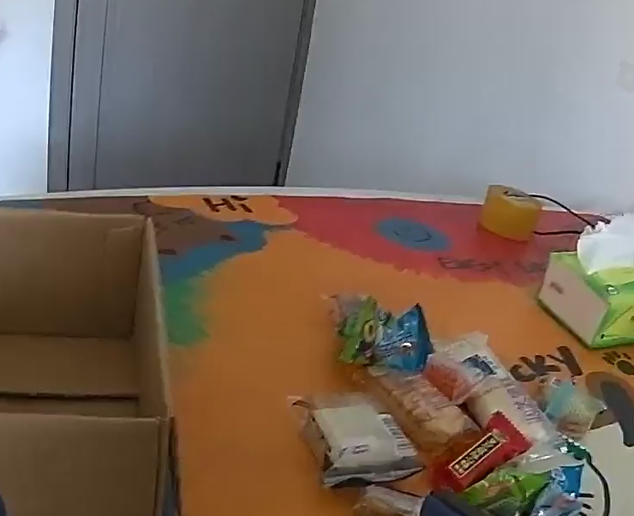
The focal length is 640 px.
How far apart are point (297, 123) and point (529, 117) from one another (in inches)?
43.74

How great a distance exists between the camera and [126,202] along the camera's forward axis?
68.1 cm

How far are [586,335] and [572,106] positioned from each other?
2.464ft

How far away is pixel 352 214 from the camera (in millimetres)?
776

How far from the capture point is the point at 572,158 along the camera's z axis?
1201 mm

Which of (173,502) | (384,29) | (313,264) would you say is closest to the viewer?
(173,502)

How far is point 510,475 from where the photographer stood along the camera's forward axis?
1.185ft

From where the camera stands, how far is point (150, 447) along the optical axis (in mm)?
245

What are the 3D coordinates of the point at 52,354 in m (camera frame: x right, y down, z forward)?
(-0.178, 0.063, 0.402)

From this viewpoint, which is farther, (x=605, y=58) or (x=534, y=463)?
(x=605, y=58)

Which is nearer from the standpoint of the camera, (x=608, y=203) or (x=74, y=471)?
(x=74, y=471)

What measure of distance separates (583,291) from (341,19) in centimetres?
159.2

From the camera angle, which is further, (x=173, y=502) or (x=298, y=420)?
(x=298, y=420)

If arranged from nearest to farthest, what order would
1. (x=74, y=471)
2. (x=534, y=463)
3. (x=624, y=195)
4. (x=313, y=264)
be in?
(x=74, y=471)
(x=534, y=463)
(x=313, y=264)
(x=624, y=195)

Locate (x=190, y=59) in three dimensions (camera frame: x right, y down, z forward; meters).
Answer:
(-0.400, -0.670, 2.035)

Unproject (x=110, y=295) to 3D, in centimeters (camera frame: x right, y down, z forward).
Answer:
(-14.0, 2.4, 41.8)

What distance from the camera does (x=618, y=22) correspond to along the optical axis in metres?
1.063

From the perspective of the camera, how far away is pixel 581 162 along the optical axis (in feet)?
3.885

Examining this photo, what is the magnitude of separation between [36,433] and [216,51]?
2002mm

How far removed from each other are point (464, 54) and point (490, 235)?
80.6 centimetres

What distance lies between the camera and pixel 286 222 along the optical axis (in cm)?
71.0

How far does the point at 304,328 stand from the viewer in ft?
1.697

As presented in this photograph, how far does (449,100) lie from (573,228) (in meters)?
0.692
